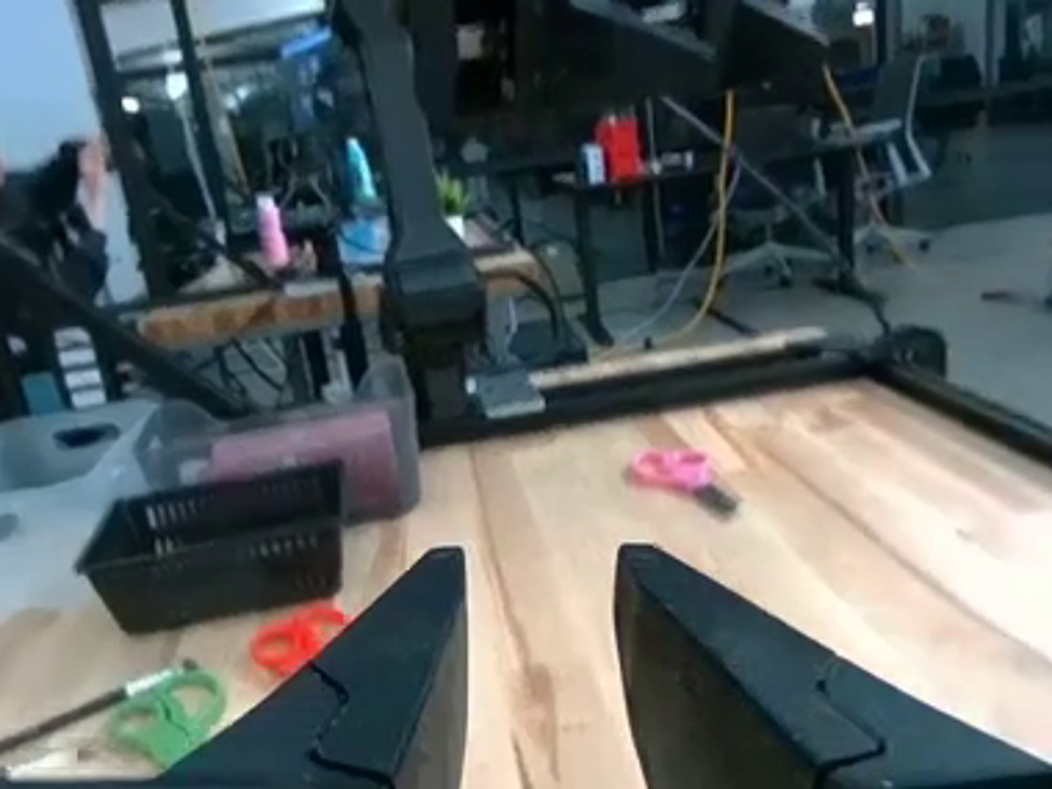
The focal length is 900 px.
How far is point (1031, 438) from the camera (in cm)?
57.4
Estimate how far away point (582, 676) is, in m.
0.424
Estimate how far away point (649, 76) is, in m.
0.319
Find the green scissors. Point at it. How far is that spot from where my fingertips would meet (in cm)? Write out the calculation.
Where the fingertips would meet: pixel (559, 595), depth ≈ 10.9 cm
Green scissors: pixel (159, 729), depth ≈ 42.2 cm
Forward = object depth - fingertip depth = 42.2 - 10.9 = 31.3 cm
Right of the fingertips ≈ -15.8 cm
Down from the fingertips ≈ 11.7 cm
Distance = √(forward² + right² + down²) = √(31.3² + (-15.8)² + 11.7²) = 37.0 cm
